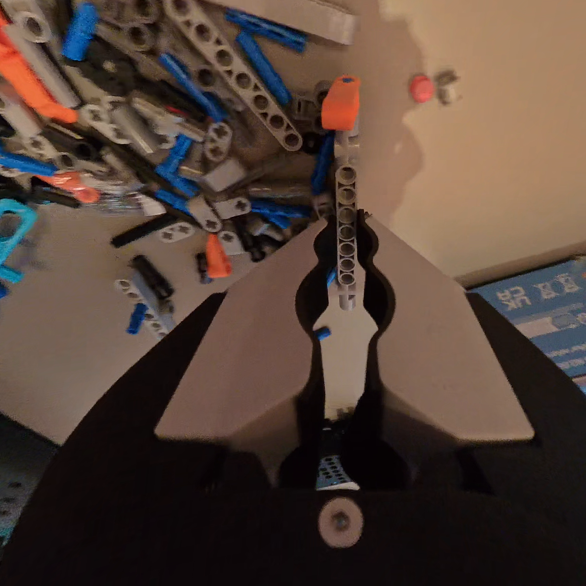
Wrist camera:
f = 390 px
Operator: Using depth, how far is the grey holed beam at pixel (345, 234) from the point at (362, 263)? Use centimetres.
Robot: Roughly 1.9 cm in a straight line.
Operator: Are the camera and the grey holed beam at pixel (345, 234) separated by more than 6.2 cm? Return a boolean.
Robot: true
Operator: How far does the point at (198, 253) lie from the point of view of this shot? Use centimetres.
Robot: Around 17.8 cm.
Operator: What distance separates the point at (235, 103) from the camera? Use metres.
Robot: Depth: 0.127 m.
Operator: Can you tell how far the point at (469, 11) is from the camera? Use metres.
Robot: About 0.104 m.
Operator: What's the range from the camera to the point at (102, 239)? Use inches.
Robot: 6.9 in or so.
